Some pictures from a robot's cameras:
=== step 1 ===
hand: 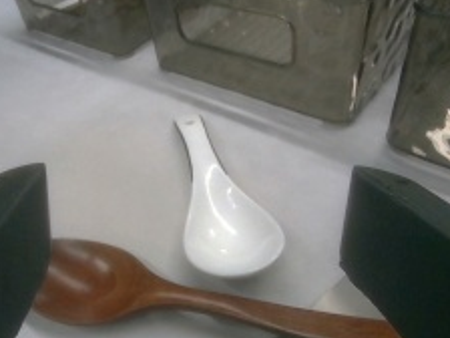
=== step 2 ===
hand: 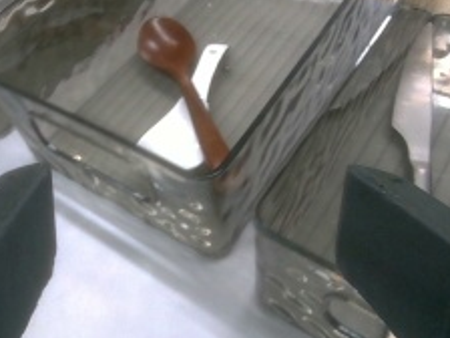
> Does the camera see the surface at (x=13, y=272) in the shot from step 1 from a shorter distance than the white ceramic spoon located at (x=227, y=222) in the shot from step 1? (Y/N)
Y
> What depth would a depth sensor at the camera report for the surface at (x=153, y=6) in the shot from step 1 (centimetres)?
28.7
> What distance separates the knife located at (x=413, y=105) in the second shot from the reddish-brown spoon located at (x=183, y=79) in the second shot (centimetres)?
14.0
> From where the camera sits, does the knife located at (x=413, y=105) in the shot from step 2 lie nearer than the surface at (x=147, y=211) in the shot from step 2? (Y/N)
N
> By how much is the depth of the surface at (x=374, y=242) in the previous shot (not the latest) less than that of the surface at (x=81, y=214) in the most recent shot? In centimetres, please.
15.6
